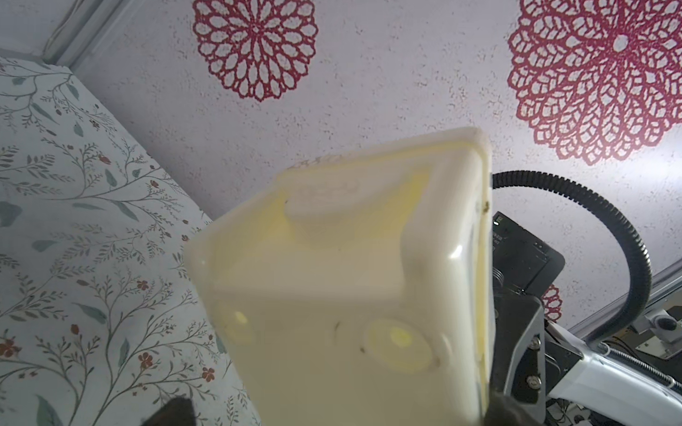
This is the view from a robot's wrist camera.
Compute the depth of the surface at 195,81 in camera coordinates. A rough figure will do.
Around 58 centimeters.

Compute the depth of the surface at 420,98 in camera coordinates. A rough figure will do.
Around 58 centimeters.

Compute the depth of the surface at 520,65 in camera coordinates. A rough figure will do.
Around 56 centimeters.

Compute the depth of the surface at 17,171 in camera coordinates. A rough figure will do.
Around 33 centimeters.

